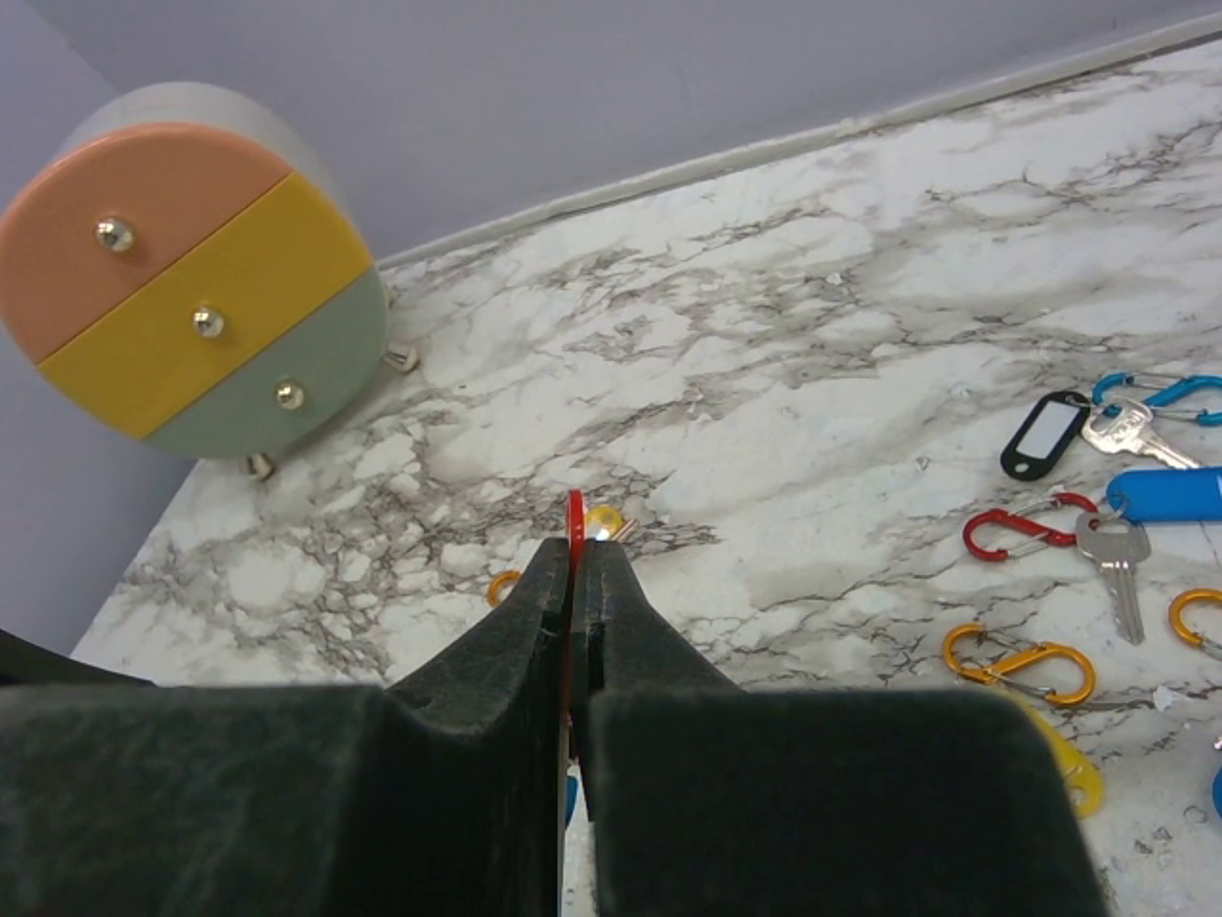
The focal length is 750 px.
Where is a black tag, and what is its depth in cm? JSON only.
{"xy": [1058, 415], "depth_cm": 32.9}
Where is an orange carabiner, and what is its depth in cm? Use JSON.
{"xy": [1028, 654], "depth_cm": 27.7}
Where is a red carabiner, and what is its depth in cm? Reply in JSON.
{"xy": [1016, 520], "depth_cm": 30.7}
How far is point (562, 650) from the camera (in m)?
0.092
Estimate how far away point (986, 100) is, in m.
0.496
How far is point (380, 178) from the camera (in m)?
0.722
